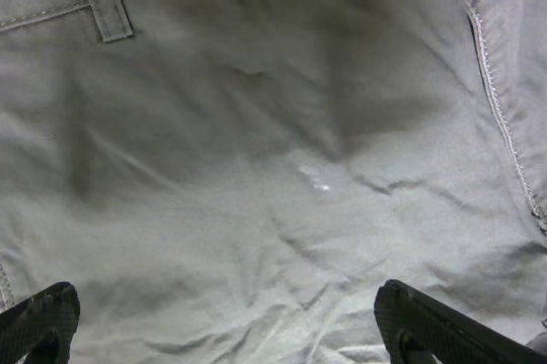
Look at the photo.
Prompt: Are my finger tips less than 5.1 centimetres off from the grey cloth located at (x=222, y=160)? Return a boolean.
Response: false

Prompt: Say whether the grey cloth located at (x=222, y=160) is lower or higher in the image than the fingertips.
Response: higher

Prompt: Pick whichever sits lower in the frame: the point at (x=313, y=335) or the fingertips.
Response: the point at (x=313, y=335)

